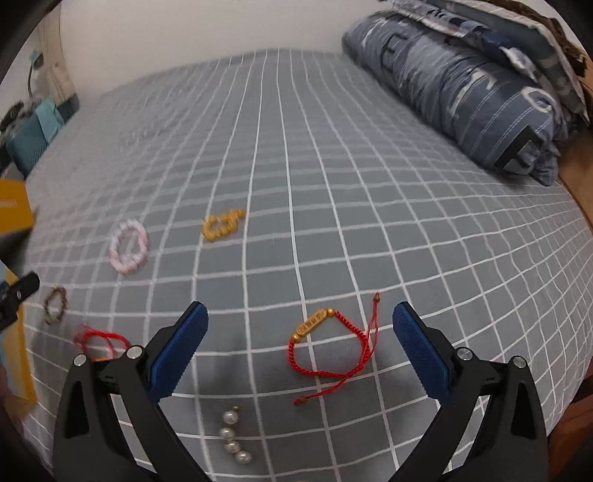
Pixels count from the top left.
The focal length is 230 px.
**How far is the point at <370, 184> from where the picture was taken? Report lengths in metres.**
0.296 m

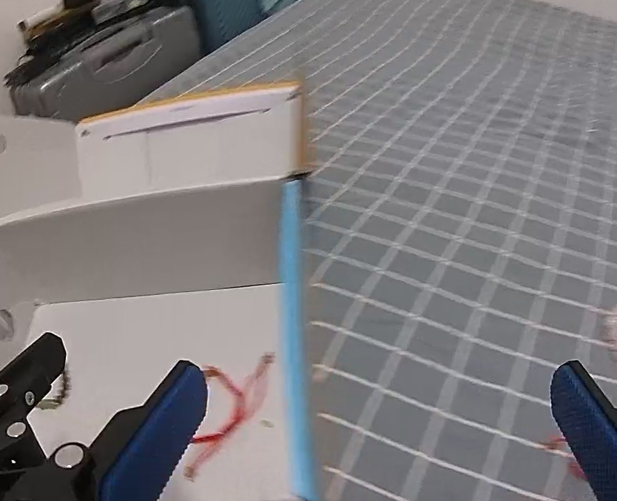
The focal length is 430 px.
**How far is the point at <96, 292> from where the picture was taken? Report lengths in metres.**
0.421 m

